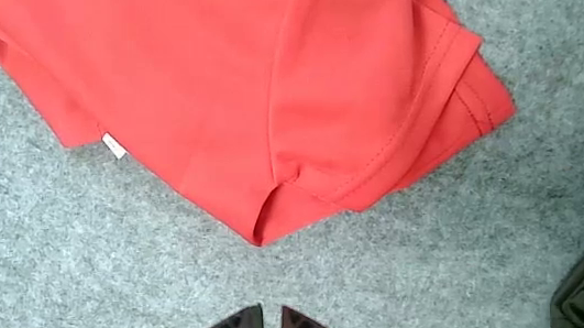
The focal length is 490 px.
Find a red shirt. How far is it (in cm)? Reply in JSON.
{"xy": [250, 69], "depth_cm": 20.3}
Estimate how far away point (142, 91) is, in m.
0.21
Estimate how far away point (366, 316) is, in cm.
25.0
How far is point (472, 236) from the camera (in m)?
0.24
